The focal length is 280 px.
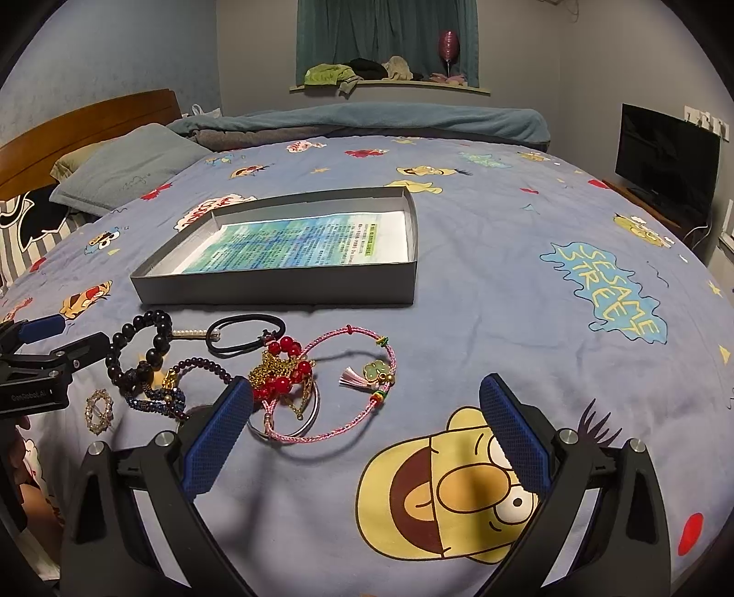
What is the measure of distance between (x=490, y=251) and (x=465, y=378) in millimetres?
163

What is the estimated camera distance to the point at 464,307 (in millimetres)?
201

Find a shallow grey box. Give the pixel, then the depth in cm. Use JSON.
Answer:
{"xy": [275, 289], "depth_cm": 21.0}

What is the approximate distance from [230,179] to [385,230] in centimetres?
54.7

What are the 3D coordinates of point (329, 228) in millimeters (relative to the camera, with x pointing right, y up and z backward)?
(-40, 86, -327)

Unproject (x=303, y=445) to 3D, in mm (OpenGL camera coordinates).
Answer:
(-31, -76, -132)

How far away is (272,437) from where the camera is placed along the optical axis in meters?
0.130

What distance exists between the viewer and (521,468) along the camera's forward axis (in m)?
0.066

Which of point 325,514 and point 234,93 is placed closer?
point 325,514

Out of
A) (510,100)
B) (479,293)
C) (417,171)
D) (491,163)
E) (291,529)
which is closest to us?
(291,529)

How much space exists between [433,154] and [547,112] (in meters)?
2.065

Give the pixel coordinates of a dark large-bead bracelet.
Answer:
(158, 342)

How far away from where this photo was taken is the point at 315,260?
273 millimetres

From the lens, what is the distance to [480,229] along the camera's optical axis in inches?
12.01

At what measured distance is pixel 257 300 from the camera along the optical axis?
8.63 inches

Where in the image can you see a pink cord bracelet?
(362, 391)

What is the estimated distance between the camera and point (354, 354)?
0.174 m

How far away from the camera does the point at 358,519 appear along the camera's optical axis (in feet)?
0.340

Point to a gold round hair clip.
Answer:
(98, 409)

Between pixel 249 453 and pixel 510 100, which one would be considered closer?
pixel 249 453

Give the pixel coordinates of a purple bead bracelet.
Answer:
[201,364]

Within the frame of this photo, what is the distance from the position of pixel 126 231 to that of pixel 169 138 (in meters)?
0.830

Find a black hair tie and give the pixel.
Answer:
[245,335]
